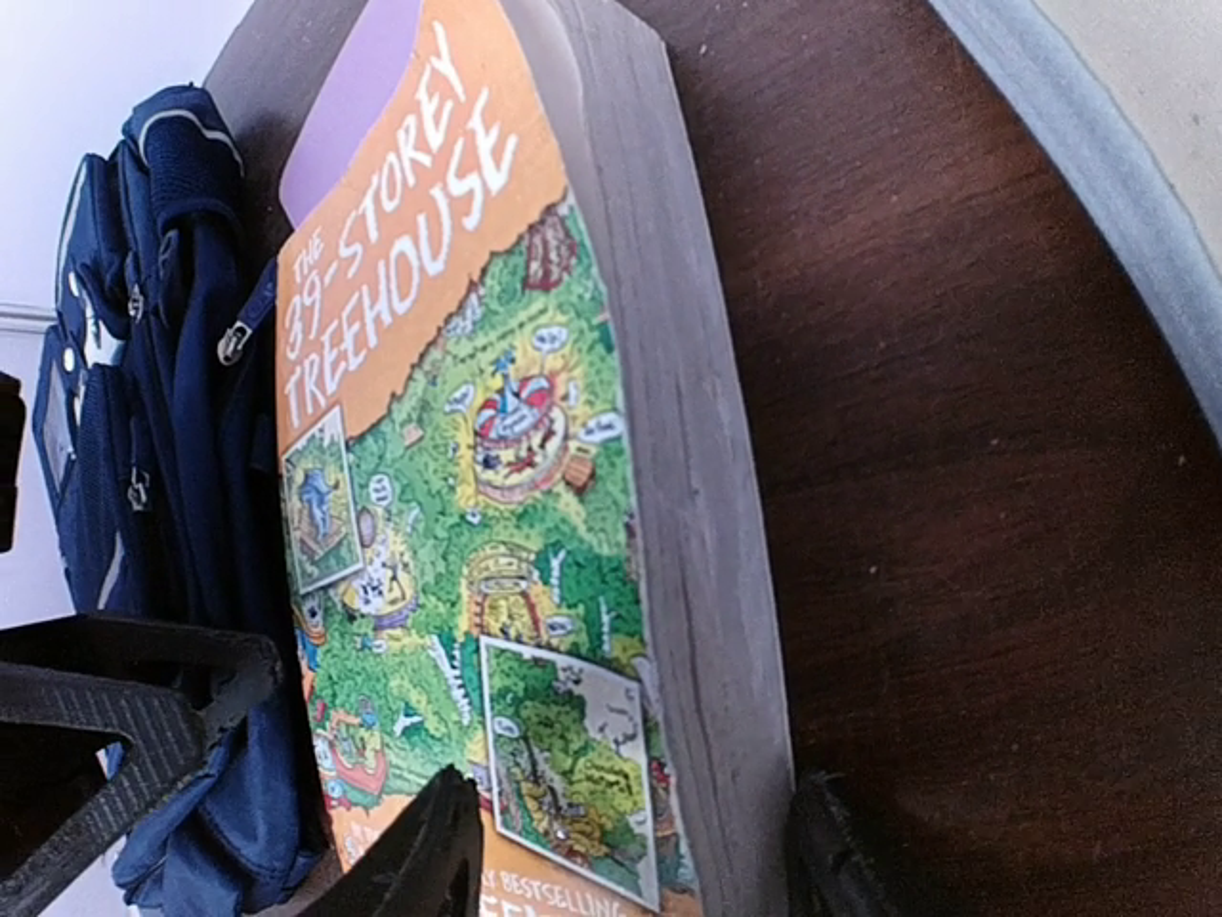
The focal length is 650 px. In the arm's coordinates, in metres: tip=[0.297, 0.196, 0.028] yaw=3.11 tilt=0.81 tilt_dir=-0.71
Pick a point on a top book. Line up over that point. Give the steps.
Top book: pixel (524, 530)
Going straight down, the gripper lands at: (631, 801)
Offset right in the image ≈ -0.009 m
Offset up in the image ≈ 0.044 m
Image right, in the arm's axes = (cos(yaw), sin(yaw)) = (cos(3.11), sin(3.11)) = (-1.000, 0.032)
Image up, in the arm's axes = (-sin(yaw), cos(yaw)) = (-0.032, -1.000)
Move = offset right × image right + offset up × image up = -0.009 × (-1.000, 0.032) + 0.044 × (-0.032, -1.000) = (0.008, -0.044) m
Target = tip + move = (0.297, 0.196) + (0.008, -0.044) = (0.305, 0.152) m
Length of the move = √(0.008² + (-0.044)²) = 0.045 m
Already lined up (within 0.02 m)? 0.045 ≥ 0.02, so no
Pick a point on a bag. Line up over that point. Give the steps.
Bag: pixel (155, 409)
Going straight down, the gripper lands at: (631, 801)
Offset right in the image ≈ -0.195 m
Offset up in the image ≈ 0.081 m
Image right, in the arm's axes = (cos(yaw), sin(yaw)) = (cos(3.11), sin(3.11)) = (-1.000, 0.032)
Image up, in the arm's axes = (-sin(yaw), cos(yaw)) = (-0.032, -1.000)
Move = offset right × image right + offset up × image up = -0.195 × (-1.000, 0.032) + 0.081 × (-0.032, -1.000) = (0.192, -0.087) m
Target = tip + move = (0.297, 0.196) + (0.192, -0.087) = (0.489, 0.109) m
Length of the move = √(0.192² + (-0.087)²) = 0.211 m
Already lined up (within 0.02 m)? 0.211 ≥ 0.02, so no
